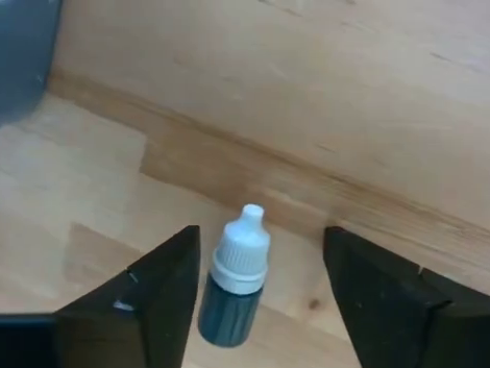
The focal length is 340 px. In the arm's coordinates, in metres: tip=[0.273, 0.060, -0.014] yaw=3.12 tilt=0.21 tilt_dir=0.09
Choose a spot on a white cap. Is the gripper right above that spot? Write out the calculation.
White cap: pixel (235, 276)
Going straight down, the gripper lands at: (271, 245)
Error right in the image: about -0.008 m
Error up in the image: about -0.001 m
Image right, in the arm's axes = (cos(yaw), sin(yaw)) = (cos(3.12), sin(3.12)) = (-1.000, 0.022)
Image up, in the arm's axes = (-sin(yaw), cos(yaw)) = (-0.022, -1.000)
Move = error right * image right + error up * image up = -0.008 * (-1.000, 0.022) + (-0.001) * (-0.022, -1.000) = (0.008, 0.001) m
Target = tip + move = (0.273, 0.060) + (0.008, 0.001) = (0.281, 0.061) m
Length of the move = sqrt(0.008^2 + 0.001^2) = 0.008 m
Lined up (within 0.02 m)? 0.008 < 0.02, so yes
